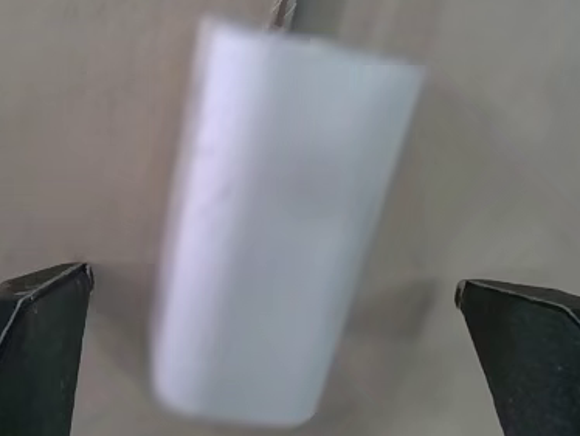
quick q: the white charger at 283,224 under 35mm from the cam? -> No.
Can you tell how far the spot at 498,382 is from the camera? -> 93mm from the camera.
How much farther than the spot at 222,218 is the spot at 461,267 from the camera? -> Around 28mm, I think.
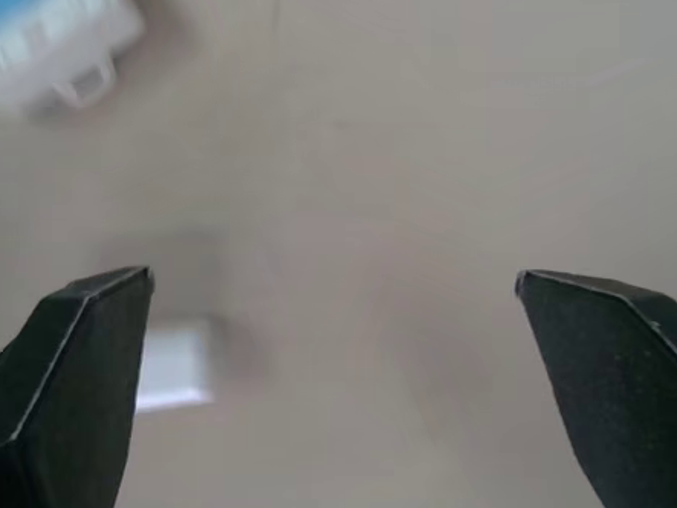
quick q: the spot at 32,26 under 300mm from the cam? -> Yes.
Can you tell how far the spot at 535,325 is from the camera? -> 103mm from the camera.
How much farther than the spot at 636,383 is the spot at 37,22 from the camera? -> Around 93mm, I think.
